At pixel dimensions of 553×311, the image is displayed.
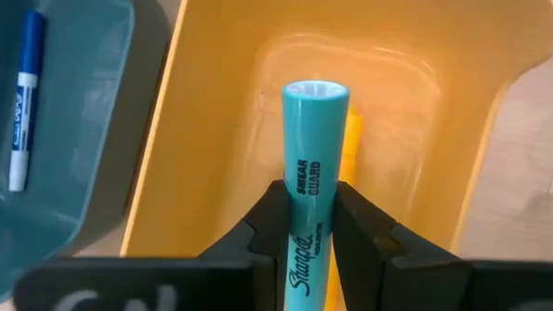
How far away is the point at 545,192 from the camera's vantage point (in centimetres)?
16.7

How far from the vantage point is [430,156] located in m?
0.159

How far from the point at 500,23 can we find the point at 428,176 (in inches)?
2.98

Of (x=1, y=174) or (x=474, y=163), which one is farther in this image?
(x=1, y=174)

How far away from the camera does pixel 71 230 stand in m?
0.218

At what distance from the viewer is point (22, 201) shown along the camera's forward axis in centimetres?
22.9

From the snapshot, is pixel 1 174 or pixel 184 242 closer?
pixel 184 242

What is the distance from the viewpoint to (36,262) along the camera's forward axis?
184mm

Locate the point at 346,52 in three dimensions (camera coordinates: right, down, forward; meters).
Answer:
(0.042, -0.061, 0.176)

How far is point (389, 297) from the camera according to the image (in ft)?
0.200

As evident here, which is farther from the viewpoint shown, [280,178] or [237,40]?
[280,178]

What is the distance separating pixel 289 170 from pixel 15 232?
0.222 metres

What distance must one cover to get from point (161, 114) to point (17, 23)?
189 millimetres

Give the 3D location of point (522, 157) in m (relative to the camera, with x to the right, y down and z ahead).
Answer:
(0.140, 0.001, 0.170)

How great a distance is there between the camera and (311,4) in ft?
0.533

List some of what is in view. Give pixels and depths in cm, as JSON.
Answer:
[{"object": "yellow bin", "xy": [217, 122], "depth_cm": 17.4}, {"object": "teal marker", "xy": [313, 160], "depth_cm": 8.6}]

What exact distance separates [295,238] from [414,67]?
0.399ft

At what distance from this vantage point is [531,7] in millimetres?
100
